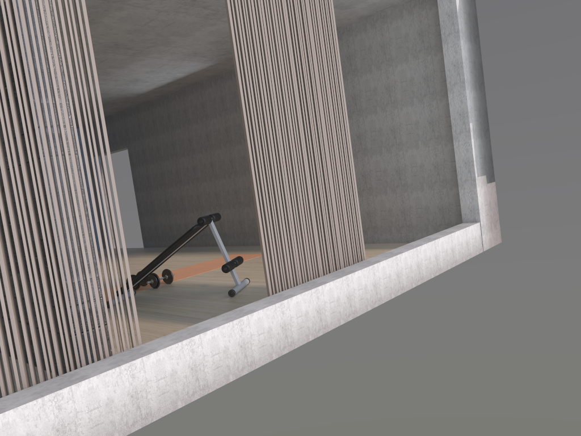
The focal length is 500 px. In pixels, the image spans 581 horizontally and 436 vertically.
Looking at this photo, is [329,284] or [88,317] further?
[329,284]

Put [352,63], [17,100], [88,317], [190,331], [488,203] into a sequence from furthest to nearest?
1. [352,63]
2. [488,203]
3. [17,100]
4. [190,331]
5. [88,317]

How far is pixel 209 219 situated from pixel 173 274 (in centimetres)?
138

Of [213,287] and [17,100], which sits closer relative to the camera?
[17,100]

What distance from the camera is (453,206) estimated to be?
571 centimetres

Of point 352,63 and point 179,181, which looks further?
point 179,181

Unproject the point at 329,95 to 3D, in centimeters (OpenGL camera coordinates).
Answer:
(30, 93, -379)

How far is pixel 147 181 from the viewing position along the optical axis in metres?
9.83

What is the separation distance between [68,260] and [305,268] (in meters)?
1.63

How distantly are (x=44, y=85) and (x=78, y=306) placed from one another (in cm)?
124

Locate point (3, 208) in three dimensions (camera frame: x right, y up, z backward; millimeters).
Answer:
(-1203, 42, -2106)

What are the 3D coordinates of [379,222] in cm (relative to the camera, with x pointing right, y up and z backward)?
(114, -6, -640)

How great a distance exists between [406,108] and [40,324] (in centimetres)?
480

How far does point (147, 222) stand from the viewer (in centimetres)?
1007

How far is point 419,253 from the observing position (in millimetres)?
4241

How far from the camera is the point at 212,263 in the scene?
22.2 feet

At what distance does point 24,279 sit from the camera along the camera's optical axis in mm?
2152

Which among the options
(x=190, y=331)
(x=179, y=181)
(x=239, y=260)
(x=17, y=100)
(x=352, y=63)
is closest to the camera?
(x=190, y=331)

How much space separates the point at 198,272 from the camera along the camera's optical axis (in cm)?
614

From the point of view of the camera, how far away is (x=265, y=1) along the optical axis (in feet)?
10.9

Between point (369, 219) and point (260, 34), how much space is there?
144 inches

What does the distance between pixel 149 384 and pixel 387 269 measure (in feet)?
6.95

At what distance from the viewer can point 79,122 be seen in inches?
93.1
